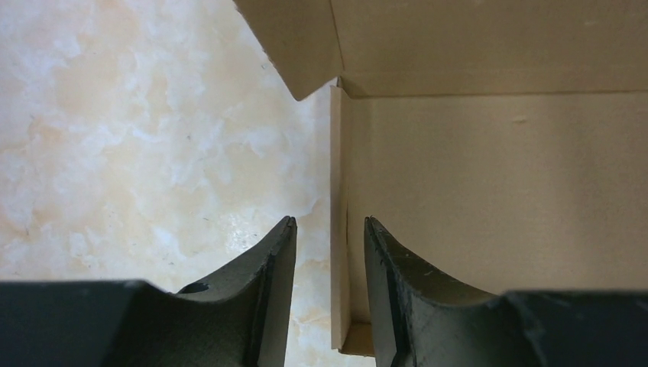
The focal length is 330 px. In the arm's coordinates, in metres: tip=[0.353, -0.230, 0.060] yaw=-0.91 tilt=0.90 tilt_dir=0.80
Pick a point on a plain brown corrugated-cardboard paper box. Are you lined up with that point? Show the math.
Plain brown corrugated-cardboard paper box: at (489, 99)
Spot straight below the gripper: (340, 218)
Offset right in the image ≈ 0.080 m
Offset up in the image ≈ 0.065 m
Image right, in the arm's axes = (cos(yaw), sin(yaw)) = (cos(-0.91), sin(-0.91)) = (0.614, -0.790)
Image up, in the arm's axes = (-sin(yaw), cos(yaw)) = (0.790, 0.614)
Move = offset right × image right + offset up × image up = 0.080 × (0.614, -0.790) + 0.065 × (0.790, 0.614) = (0.100, -0.023) m
New position = tip + move = (0.353, -0.230) + (0.100, -0.023) = (0.453, -0.253) m
Distance to move = √(0.100² + (-0.023)²) = 0.103 m
Lined up (within 0.02 m)? 0.103 ≥ 0.02, so no
